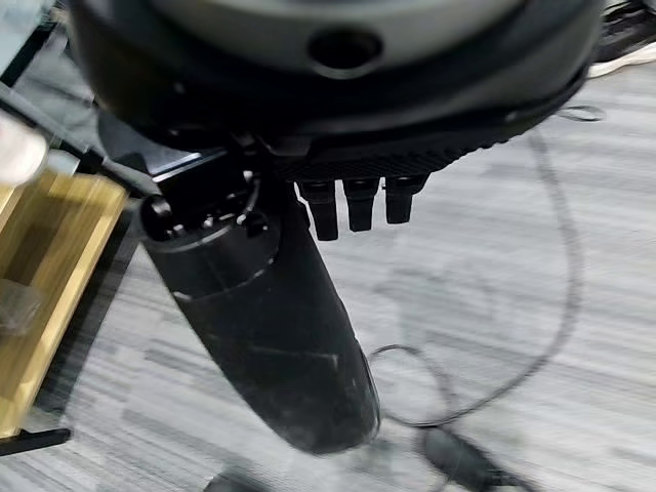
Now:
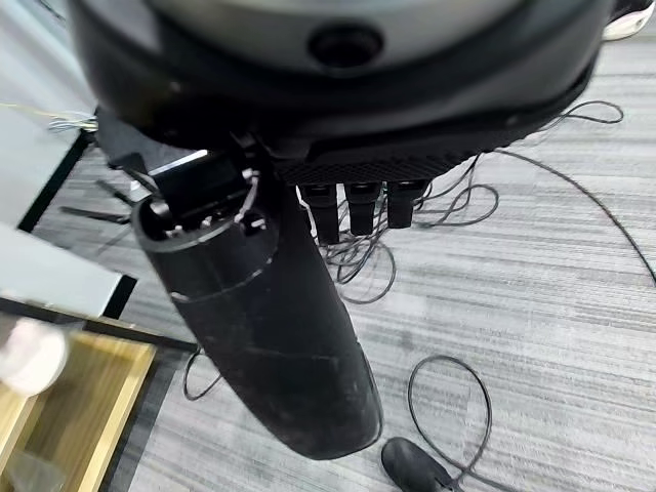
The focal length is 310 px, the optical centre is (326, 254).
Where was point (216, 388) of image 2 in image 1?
hidden
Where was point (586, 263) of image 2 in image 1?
hidden
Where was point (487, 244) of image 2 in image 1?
hidden
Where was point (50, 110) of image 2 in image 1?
out of view
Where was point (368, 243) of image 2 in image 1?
hidden
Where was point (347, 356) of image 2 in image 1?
on the gripper
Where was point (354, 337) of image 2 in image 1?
on the gripper
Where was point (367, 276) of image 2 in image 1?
hidden
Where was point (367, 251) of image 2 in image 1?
hidden
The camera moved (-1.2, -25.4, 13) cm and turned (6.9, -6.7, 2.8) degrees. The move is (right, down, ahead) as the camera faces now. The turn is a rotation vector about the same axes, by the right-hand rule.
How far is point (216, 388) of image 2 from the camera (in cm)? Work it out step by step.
Match in image 1: hidden, so can't triangulate
Depth ≈ 78.3 cm
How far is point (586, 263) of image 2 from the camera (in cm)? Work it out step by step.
Match in image 1: hidden, so can't triangulate
Depth ≈ 63.2 cm
